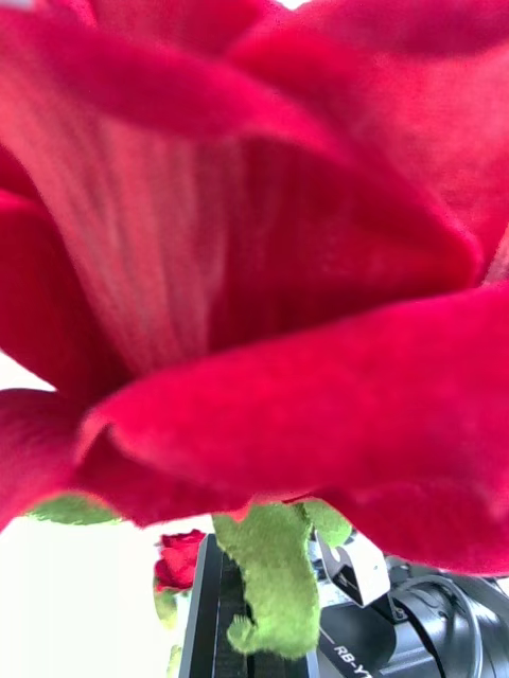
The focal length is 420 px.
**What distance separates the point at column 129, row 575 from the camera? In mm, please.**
Approximately 519 mm

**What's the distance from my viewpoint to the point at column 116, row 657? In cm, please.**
Approximately 46.1 cm

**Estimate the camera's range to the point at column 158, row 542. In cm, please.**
Approximately 56.7 cm

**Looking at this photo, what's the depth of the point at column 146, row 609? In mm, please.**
Approximately 518 mm

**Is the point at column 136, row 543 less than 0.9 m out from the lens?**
Yes

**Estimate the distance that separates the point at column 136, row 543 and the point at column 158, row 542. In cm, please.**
Approximately 3.2 cm

